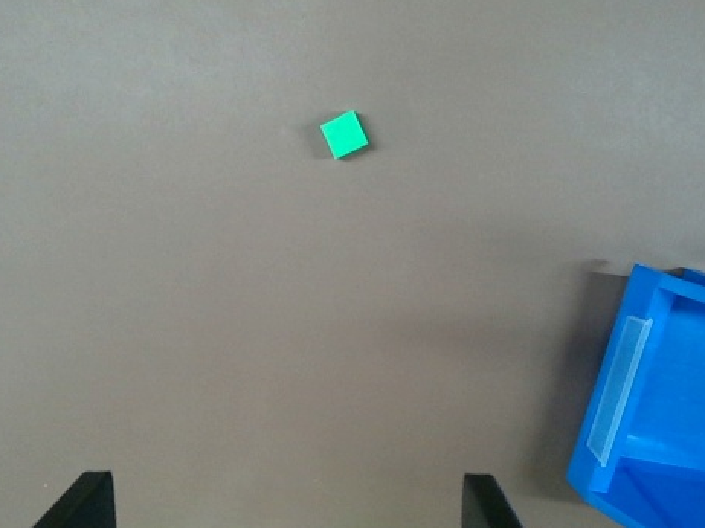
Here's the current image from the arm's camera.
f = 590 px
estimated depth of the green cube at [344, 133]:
58.5 centimetres
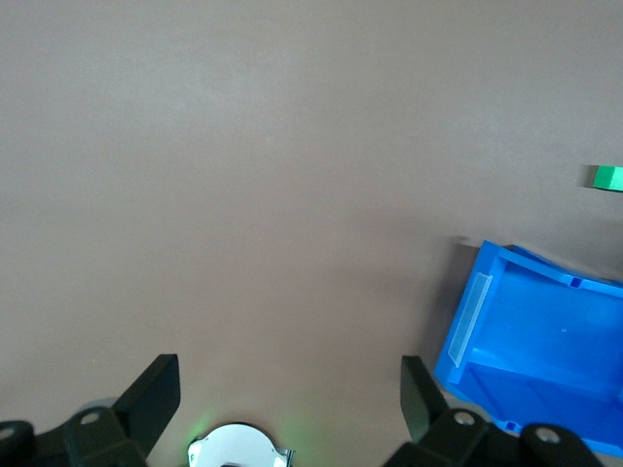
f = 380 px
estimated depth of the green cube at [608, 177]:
57.1 centimetres
